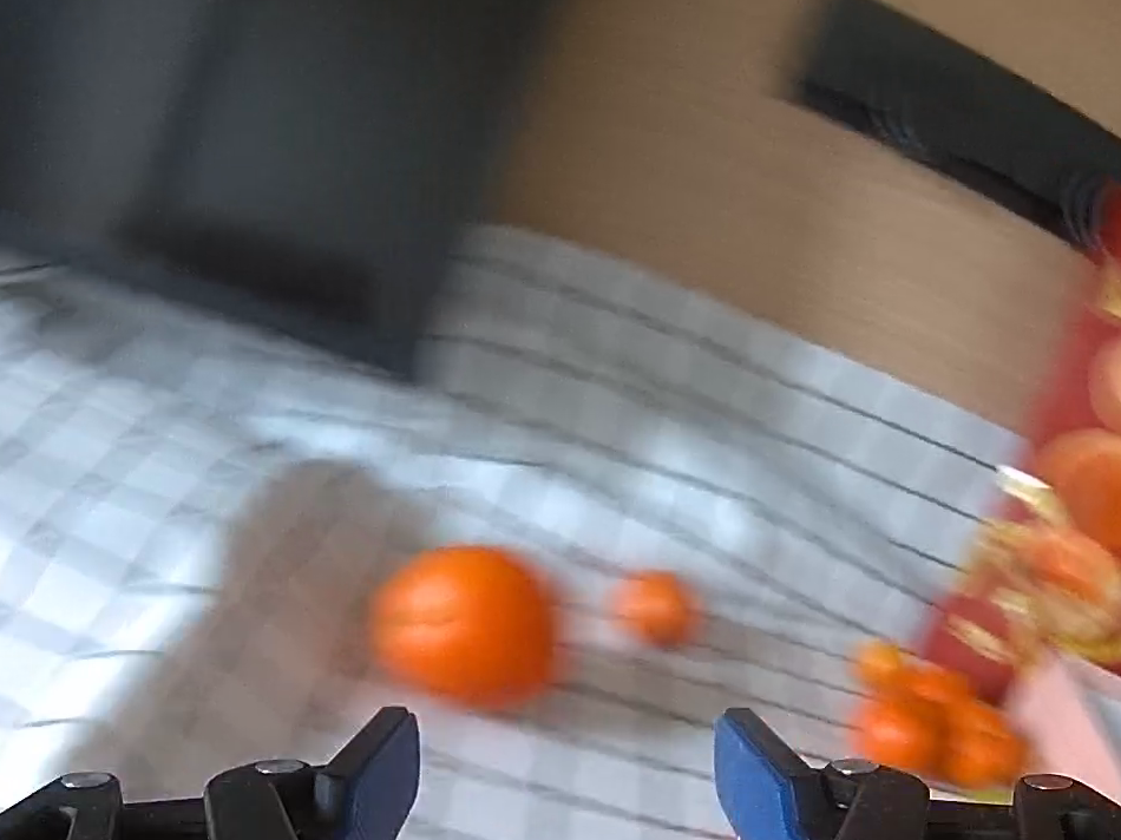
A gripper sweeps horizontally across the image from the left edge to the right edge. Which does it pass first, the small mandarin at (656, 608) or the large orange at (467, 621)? the large orange
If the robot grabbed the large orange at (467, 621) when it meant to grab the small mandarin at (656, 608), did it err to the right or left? left
